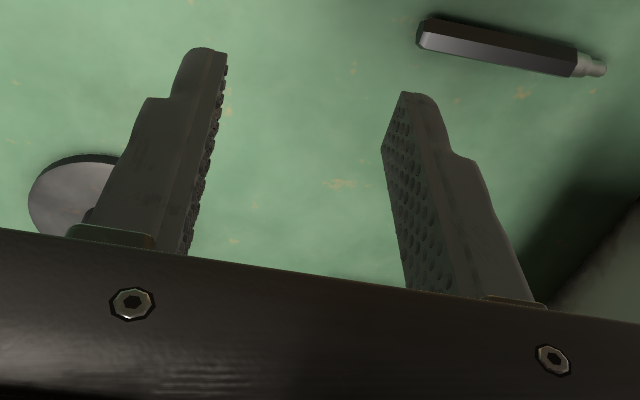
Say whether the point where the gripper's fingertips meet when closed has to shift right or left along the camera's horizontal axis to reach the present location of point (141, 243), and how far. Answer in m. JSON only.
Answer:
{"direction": "left", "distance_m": 0.023}

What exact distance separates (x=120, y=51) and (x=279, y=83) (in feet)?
0.327

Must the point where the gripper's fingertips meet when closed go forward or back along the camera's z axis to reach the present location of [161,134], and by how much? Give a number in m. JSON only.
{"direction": "back", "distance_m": 0.045}

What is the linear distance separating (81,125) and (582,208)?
1.248 ft

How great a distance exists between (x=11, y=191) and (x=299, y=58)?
0.818 ft

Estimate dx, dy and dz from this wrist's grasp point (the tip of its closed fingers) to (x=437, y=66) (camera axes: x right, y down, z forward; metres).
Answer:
(0.077, -0.058, 0.193)

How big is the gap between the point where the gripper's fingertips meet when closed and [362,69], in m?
0.205

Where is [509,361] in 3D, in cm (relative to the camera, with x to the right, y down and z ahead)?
(2.3, 1.9, 6.5)

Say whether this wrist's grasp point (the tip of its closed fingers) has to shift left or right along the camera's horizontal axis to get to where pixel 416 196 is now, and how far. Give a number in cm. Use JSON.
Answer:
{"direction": "right", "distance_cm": 2.5}

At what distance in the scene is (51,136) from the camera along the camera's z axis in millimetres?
380

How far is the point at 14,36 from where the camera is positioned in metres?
0.329

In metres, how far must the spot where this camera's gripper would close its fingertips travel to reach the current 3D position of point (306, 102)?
0.215

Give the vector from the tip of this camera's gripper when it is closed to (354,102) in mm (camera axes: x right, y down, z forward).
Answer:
(26, -38, 212)

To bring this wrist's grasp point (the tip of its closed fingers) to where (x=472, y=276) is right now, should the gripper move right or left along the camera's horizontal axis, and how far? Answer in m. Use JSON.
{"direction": "right", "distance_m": 0.030}

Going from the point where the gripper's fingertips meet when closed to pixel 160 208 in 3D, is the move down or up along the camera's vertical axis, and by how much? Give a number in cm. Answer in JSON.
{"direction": "down", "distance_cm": 2.8}

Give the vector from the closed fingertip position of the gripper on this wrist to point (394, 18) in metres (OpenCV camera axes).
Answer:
(0.047, -0.081, 0.171)

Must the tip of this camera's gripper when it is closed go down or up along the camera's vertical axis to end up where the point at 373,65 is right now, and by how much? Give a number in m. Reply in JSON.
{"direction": "up", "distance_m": 0.058}

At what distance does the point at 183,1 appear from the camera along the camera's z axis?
0.314 meters

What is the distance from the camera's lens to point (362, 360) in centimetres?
6.0

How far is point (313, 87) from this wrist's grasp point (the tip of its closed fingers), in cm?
20.9
